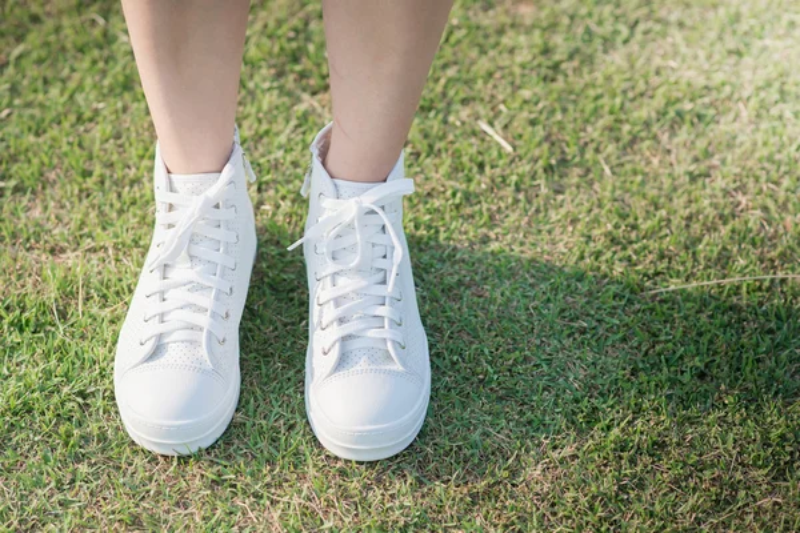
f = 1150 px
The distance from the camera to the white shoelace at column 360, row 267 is 93.5 cm.
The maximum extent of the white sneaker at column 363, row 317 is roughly 27.1 cm.
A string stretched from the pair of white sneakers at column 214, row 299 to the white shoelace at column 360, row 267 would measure 12.1 cm.
